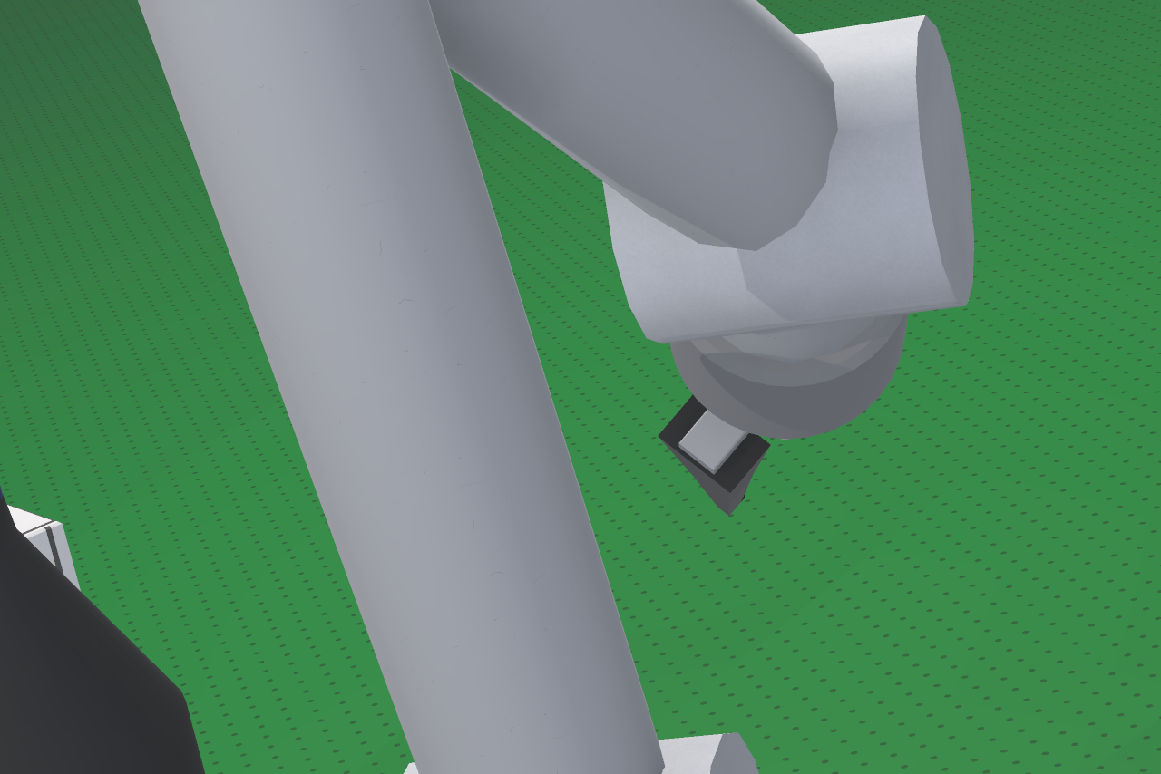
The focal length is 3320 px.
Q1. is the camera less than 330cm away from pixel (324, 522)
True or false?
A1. true

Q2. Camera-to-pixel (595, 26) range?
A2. around 77cm

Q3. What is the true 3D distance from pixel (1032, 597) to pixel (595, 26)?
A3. around 63cm

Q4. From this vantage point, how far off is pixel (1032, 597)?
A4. around 134cm

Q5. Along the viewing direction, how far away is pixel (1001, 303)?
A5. around 171cm

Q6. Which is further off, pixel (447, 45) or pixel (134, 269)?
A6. pixel (134, 269)

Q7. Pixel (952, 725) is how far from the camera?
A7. around 125cm

